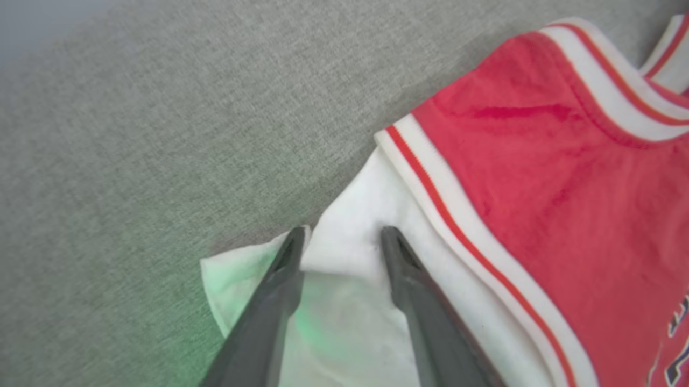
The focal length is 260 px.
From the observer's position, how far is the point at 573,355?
103 millimetres

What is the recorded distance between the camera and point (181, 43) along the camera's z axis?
10.1 cm

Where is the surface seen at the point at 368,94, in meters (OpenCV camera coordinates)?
(0.010, -0.038, 0.110)

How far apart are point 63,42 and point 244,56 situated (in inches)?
2.87

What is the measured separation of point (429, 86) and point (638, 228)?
0.11 metres

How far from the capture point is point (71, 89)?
0.10 m

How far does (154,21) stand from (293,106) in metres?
0.07

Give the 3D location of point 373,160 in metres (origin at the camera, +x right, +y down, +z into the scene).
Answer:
(0.012, -0.011, 0.108)

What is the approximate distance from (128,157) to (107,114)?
0.02 m

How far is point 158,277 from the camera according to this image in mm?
98

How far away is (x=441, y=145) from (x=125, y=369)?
15.1 cm

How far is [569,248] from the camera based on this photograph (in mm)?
110

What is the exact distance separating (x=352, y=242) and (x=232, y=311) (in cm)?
5.2

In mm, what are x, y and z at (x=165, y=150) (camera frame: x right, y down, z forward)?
(-67, -14, 98)

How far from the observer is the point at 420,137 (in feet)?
0.35

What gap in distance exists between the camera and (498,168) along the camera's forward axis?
10.9cm

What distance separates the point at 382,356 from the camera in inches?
3.82

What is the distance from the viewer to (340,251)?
101mm
